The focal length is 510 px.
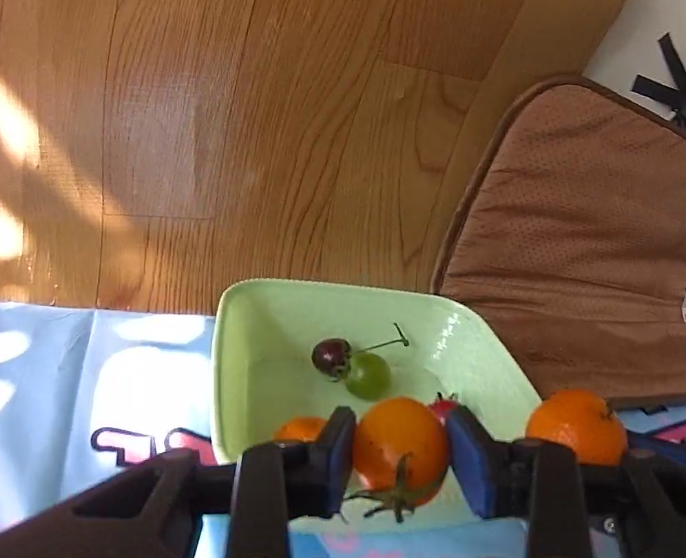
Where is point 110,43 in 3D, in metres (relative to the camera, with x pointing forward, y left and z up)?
(0.286, 0.155, 0.152)

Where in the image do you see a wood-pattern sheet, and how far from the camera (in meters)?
(189, 67), 0.308 meters

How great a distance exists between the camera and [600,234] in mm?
460

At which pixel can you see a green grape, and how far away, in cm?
(366, 376), 30.4 cm

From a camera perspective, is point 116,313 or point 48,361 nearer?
point 48,361

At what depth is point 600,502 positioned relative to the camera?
0.087 metres

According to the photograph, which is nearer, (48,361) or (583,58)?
(48,361)

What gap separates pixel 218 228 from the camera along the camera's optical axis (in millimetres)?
390

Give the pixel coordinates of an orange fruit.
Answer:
(299, 430)

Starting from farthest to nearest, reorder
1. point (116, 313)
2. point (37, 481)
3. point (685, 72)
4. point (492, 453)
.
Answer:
point (685, 72)
point (116, 313)
point (37, 481)
point (492, 453)

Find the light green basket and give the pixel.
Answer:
(237, 336)

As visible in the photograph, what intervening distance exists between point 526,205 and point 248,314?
0.253m

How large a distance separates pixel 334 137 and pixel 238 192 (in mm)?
82

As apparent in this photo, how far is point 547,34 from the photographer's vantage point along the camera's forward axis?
1.104ft

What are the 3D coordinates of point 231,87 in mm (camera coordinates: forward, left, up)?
(324, 77, 127)

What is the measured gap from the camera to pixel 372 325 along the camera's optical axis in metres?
0.344

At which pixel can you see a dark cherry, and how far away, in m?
(330, 357), 0.319 m

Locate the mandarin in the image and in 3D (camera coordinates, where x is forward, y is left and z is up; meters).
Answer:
(577, 424), at (0.160, -0.080, -0.050)

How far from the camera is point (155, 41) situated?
292 mm

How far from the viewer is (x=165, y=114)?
12.81 inches

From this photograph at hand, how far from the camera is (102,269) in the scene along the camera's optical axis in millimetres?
364

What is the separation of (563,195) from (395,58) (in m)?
0.197

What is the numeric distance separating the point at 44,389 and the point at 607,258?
508mm
